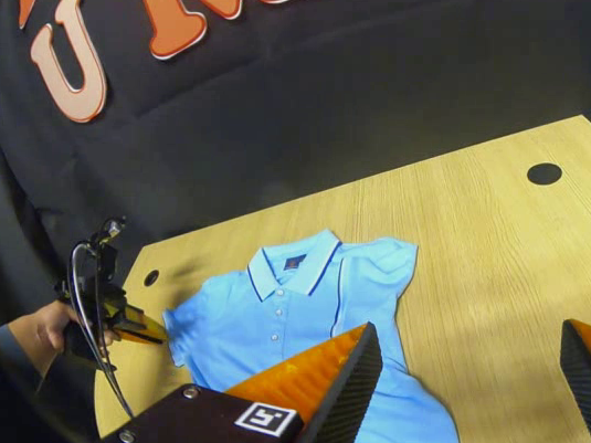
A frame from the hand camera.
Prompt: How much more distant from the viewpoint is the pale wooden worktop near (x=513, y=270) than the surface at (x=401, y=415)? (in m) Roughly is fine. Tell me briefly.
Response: Looks like 0.05 meters.

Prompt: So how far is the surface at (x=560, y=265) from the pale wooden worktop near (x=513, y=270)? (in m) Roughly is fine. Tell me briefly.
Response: ~0.05 meters

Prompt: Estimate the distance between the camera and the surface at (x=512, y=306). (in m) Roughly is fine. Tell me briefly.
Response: Maybe 0.29 meters.

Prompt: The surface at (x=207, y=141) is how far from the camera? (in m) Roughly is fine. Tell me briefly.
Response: The camera is 0.61 meters from the surface at (x=207, y=141).

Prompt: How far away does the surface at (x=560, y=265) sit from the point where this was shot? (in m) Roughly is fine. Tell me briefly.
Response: Its depth is about 0.28 meters.

